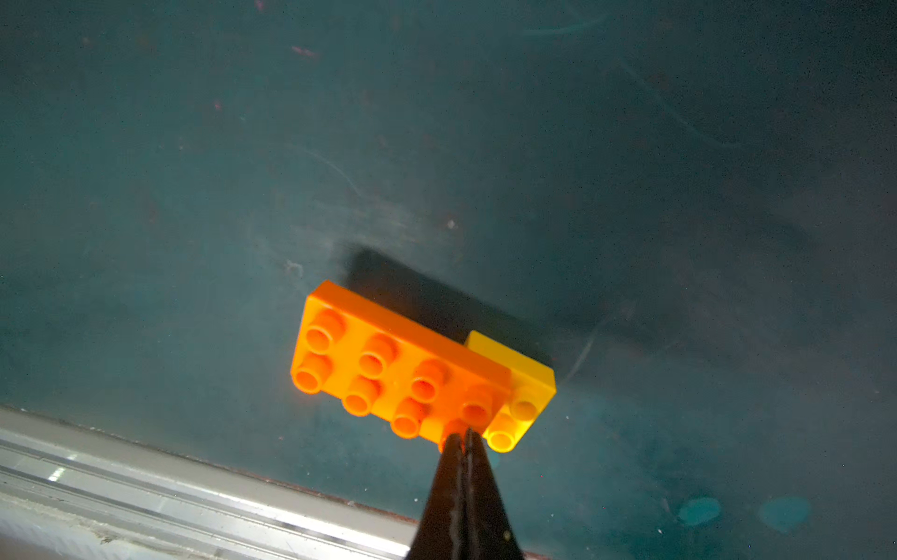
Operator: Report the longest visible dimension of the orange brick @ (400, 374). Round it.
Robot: About 0.06 m.
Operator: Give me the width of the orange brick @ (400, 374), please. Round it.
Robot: About 0.03 m.
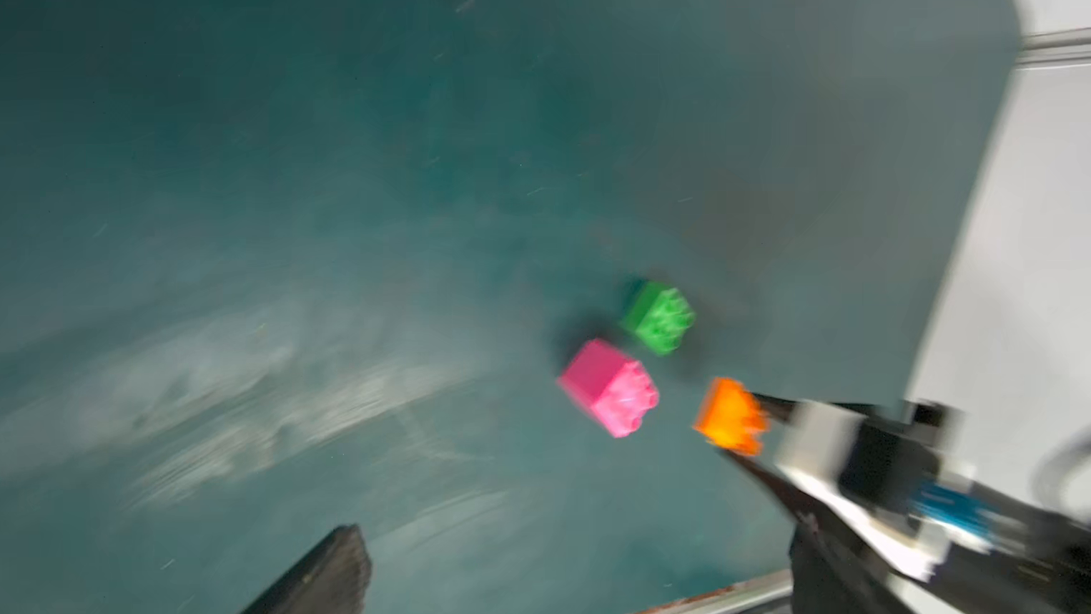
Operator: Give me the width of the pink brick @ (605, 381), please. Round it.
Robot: About 0.05 m.
